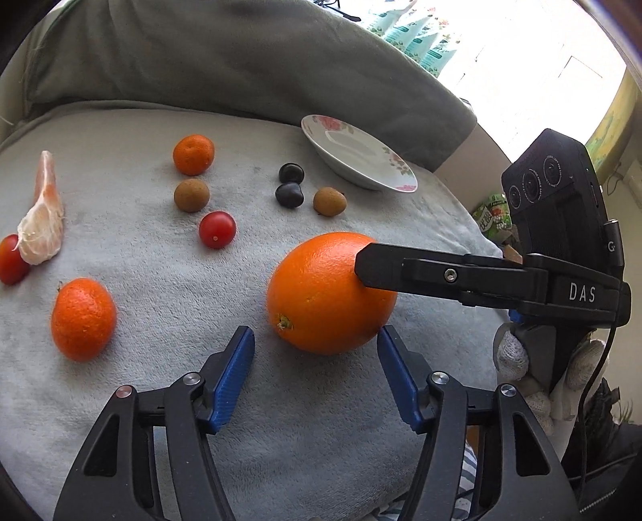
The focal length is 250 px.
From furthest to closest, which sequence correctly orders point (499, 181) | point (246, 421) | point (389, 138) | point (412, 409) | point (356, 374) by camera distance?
1. point (499, 181)
2. point (389, 138)
3. point (356, 374)
4. point (246, 421)
5. point (412, 409)

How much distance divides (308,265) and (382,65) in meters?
0.359

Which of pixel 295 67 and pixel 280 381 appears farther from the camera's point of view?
pixel 295 67

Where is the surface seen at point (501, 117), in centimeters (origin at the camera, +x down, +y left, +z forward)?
(-112.1, -139.5, 119.9)

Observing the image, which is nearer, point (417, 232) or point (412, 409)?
point (412, 409)

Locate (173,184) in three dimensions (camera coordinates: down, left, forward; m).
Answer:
(-0.066, 0.117, 0.168)

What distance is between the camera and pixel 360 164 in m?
0.324

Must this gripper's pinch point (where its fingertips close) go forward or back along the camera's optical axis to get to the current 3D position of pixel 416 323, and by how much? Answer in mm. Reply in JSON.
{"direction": "forward", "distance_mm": 56}

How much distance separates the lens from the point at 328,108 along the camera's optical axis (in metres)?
0.321

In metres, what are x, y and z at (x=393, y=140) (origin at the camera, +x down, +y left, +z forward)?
(-0.239, -0.147, 0.412)

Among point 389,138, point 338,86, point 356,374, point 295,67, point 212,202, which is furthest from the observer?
point 389,138

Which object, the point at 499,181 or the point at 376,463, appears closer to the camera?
the point at 376,463

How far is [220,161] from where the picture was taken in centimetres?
20.9

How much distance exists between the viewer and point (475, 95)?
41.02 inches

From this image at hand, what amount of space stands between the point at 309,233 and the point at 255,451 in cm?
16.1

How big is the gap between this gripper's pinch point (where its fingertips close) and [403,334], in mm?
81

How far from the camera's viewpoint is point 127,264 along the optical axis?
0.116 metres

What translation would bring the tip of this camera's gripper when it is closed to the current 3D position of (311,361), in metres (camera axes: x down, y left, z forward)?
(0.020, 0.003, 0.002)

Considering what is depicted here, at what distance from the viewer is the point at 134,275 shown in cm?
11.5

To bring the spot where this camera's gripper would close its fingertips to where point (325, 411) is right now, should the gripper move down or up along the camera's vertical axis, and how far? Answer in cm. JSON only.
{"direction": "down", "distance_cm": 4.4}

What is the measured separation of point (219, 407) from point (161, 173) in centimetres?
19.2

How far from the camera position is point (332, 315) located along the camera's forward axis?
9.7cm

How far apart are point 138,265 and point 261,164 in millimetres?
162

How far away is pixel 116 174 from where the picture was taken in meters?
0.147

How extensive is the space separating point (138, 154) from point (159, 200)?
0.251 feet

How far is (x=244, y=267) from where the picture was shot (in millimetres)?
153

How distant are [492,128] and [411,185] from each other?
181.3 cm
